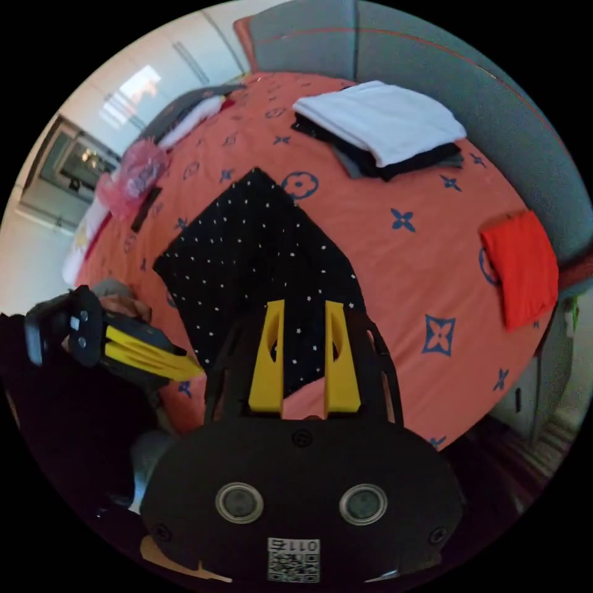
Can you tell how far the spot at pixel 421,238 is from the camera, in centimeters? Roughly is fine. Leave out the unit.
22
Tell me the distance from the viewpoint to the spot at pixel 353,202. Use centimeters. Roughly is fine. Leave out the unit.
24
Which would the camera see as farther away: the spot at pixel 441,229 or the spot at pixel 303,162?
spot at pixel 303,162
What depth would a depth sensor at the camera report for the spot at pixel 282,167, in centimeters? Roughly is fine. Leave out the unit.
28
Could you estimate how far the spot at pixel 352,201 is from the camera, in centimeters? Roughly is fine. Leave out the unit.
24
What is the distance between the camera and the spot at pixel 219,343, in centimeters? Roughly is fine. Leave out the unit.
26
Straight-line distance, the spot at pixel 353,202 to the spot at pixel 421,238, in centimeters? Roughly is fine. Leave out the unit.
12
